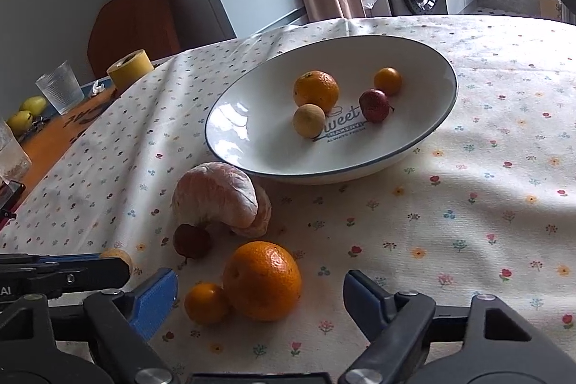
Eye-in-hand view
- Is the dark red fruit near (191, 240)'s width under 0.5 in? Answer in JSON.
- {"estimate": false}
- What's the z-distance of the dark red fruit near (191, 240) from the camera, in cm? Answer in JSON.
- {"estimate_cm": 23.8}
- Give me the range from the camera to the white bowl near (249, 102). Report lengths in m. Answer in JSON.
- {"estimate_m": 0.337}
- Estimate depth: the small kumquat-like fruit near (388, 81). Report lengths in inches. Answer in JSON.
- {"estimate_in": 11.3}
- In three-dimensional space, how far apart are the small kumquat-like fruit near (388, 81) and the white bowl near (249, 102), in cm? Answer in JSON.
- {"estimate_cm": 13.1}
